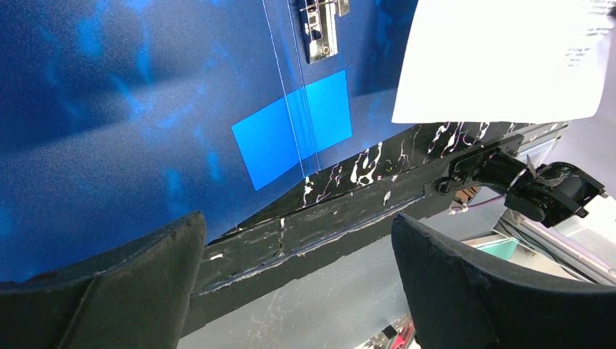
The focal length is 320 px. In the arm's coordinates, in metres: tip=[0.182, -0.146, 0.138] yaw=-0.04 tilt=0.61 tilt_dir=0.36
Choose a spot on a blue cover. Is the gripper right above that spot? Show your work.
Blue cover: pixel (173, 115)
Going straight down, the gripper lands at: (209, 116)
Offset right in the picture ≈ -0.024 m
Offset up in the picture ≈ 0.007 m
Picture right, in the arm's axes = (cos(yaw), sin(yaw)) = (cos(-0.04), sin(-0.04)) = (0.999, -0.040)
Picture up, in the arm's axes = (-sin(yaw), cos(yaw)) = (0.040, 0.999)
Move = offset right × picture right + offset up × picture up = -0.024 × (0.999, -0.040) + 0.007 × (0.040, 0.999) = (-0.024, 0.008) m
Target = tip + move = (0.182, -0.146) + (-0.024, 0.008) = (0.158, -0.138) m
Distance to move = √((-0.024)² + 0.008²) = 0.025 m
Lined up (within 0.02 m)? 0.025 ≥ 0.02, so no
